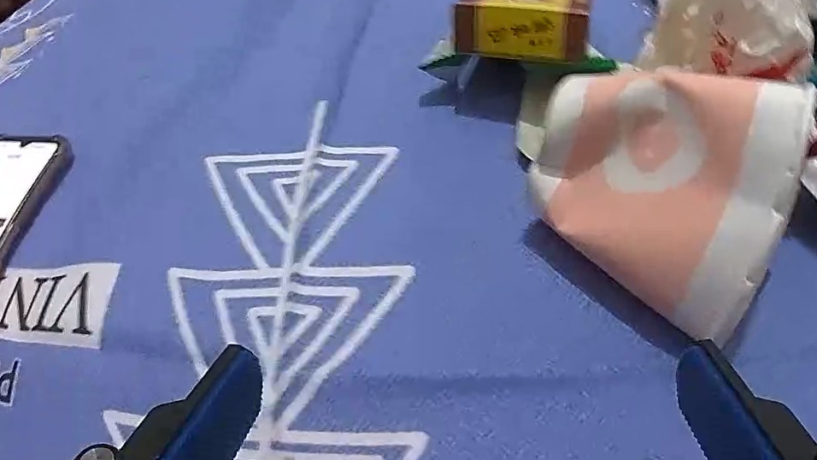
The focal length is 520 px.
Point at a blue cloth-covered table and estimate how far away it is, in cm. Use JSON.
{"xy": [350, 45], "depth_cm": 27.6}
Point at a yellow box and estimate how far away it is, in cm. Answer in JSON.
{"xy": [526, 24], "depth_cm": 20.6}
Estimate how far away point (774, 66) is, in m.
0.154
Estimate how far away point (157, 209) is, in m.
0.189
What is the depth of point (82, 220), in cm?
18.3
